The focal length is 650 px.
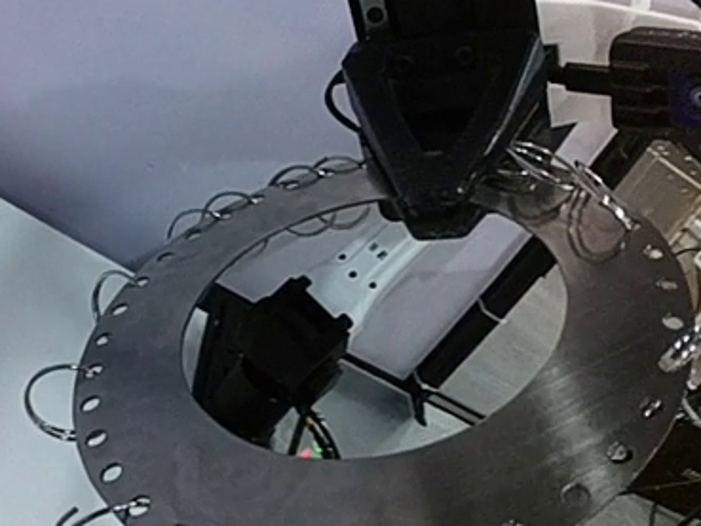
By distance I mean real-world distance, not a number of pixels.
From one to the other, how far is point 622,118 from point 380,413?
597mm

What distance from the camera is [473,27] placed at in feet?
0.678

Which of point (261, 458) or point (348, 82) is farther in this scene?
point (348, 82)

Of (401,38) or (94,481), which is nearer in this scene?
(94,481)

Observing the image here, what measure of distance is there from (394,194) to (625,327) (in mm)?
82

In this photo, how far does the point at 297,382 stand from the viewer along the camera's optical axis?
489 mm

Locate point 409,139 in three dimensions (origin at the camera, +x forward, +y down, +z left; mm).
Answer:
(180, -34, -17)

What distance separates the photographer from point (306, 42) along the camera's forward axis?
0.625 m

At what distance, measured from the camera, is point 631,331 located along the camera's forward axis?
0.393 feet

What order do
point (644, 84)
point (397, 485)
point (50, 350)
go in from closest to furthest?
point (397, 485), point (644, 84), point (50, 350)

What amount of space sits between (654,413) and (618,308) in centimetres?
2.6

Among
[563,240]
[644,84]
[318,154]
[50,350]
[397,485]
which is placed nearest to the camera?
[397,485]

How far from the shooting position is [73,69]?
2.011 feet

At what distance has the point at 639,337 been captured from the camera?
11.8 cm

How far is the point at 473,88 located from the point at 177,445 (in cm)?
14.2

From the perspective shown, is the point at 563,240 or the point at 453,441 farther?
the point at 563,240

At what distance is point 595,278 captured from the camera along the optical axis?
0.134 metres

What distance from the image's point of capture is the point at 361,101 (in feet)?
0.644

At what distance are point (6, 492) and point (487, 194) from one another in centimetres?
37.3

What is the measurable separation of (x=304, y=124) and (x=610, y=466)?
1.970 ft

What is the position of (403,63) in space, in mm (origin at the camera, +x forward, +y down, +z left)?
(207, -65, -18)

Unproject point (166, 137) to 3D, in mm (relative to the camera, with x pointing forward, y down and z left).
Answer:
(658, -133, 192)

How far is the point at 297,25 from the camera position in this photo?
617mm
